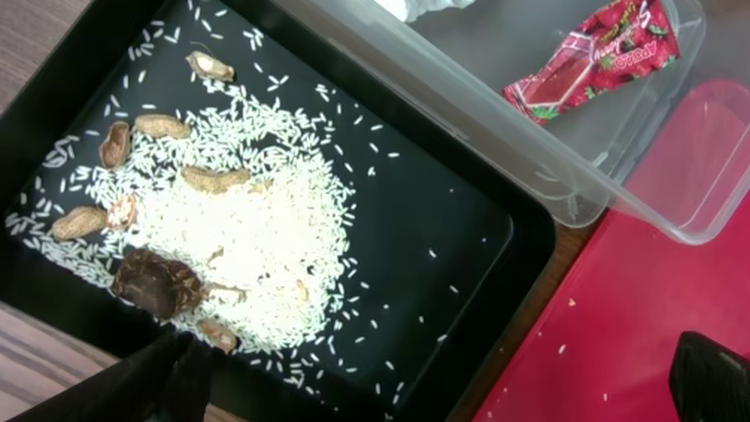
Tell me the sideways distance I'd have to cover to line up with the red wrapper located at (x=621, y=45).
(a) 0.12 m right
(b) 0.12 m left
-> (a) 0.12 m right
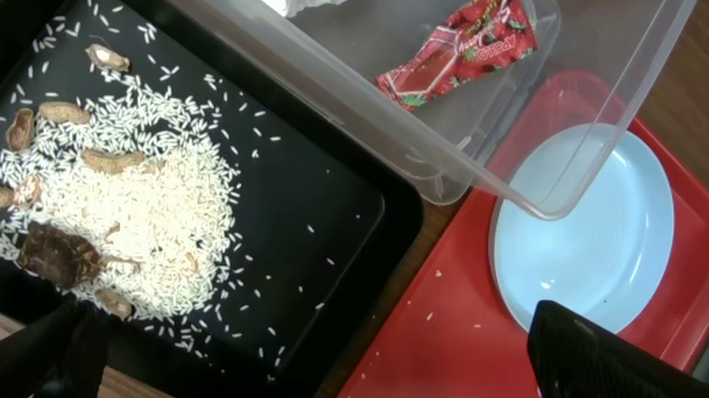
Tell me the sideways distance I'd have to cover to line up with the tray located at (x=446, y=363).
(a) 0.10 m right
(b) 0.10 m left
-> (a) 0.10 m right
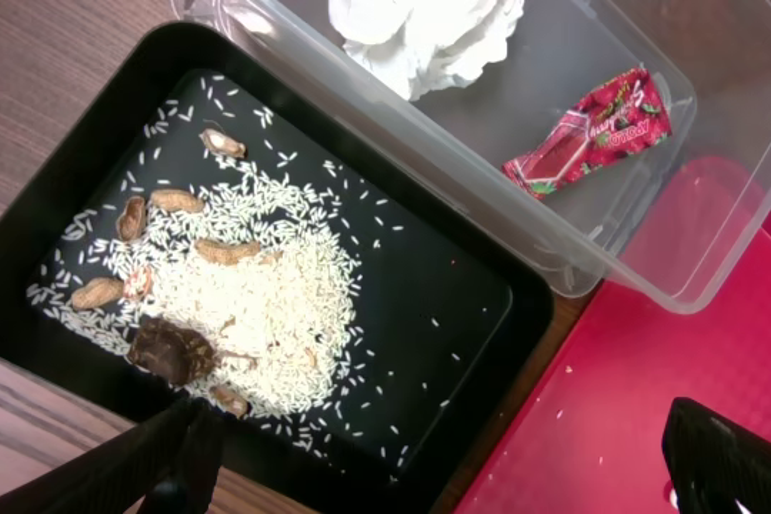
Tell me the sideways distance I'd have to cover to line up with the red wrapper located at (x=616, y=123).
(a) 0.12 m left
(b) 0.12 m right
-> (b) 0.12 m right
